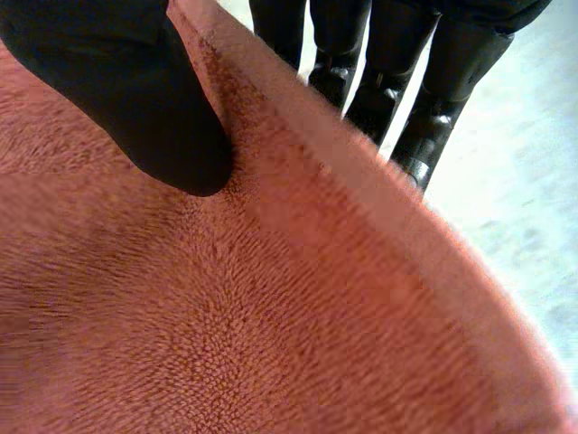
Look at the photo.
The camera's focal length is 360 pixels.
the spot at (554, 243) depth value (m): 0.722
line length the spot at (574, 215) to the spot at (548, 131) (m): 0.194
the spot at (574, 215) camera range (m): 0.740
